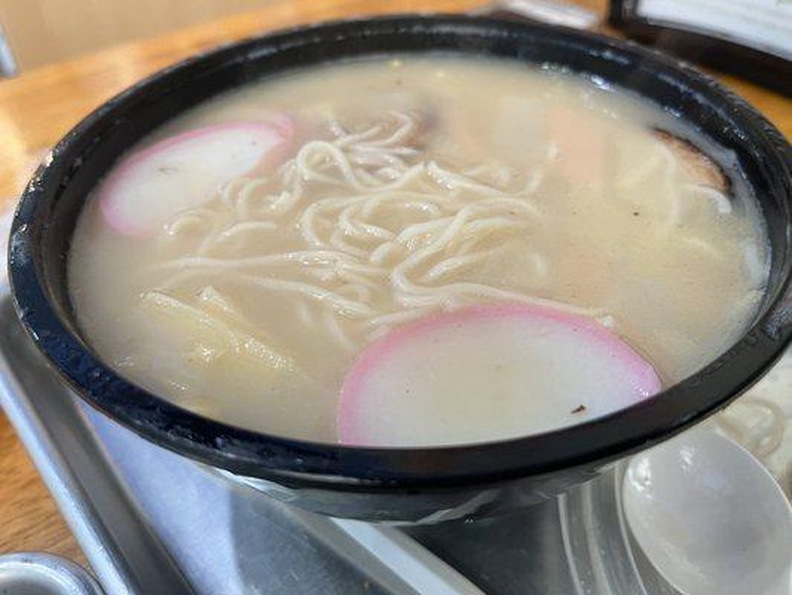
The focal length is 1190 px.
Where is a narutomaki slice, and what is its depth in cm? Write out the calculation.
Pixel: (489, 378)
Endpoints: (341, 396), (644, 360)
Apparent span = √((644 - 341)² + (396 - 360)²) = 305 px
True span ≈ 5.7 cm
Distance = focal length × true span / apparent span = 1190 × 5.7 / 305 = 22.2 cm
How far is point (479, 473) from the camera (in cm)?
18.6
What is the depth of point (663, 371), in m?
0.23
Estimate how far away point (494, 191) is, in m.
0.28
